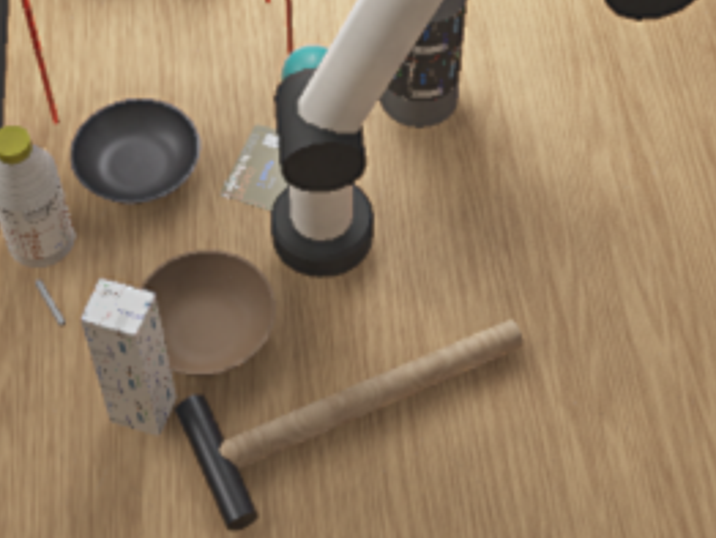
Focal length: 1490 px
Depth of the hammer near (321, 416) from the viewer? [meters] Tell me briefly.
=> The distance from the camera to the hammer near (321, 416) is 1.20 meters.
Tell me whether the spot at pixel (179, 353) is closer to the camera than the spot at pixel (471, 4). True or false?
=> true
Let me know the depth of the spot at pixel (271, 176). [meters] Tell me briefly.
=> Seen from the camera, the spot at pixel (271, 176) lies at a depth of 1.35 meters.
